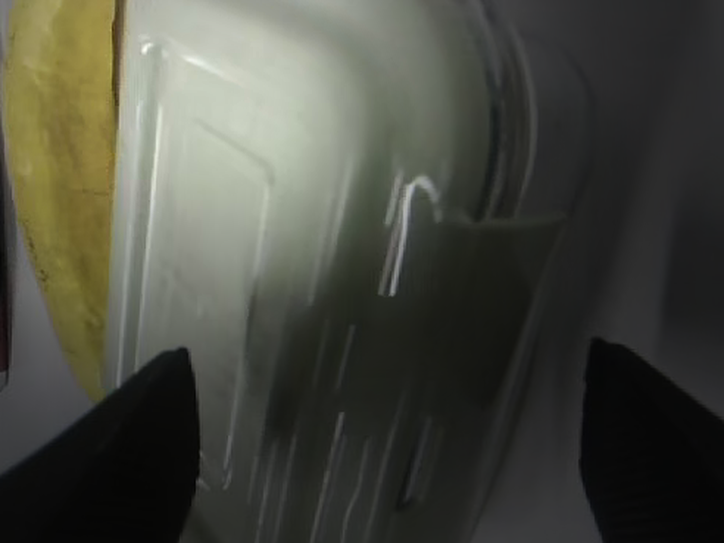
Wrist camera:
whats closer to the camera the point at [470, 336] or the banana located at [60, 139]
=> Looks like the point at [470, 336].
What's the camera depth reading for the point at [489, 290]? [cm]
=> Estimated at 11.6 centimetres.
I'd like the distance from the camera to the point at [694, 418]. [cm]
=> Depth: 9.1 centimetres.
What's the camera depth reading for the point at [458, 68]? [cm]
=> 10.3 centimetres, roughly.
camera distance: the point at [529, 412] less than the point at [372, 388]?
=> nope
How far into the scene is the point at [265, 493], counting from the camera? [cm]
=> About 14.0 centimetres from the camera.
